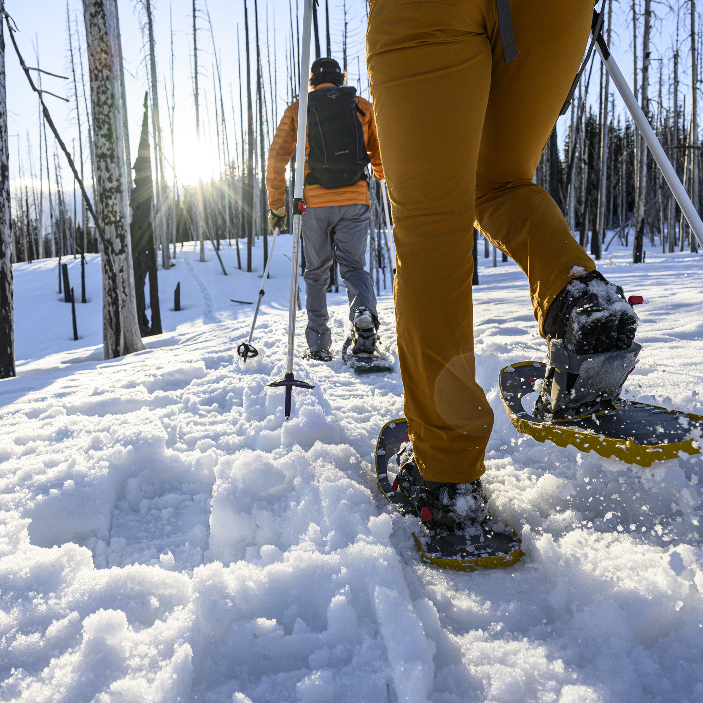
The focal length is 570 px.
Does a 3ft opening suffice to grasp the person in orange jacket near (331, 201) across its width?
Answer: Yep.
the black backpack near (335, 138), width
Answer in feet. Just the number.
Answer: 1.0
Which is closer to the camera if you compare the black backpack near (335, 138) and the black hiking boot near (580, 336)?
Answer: black hiking boot
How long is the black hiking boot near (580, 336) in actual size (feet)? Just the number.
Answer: 1.1
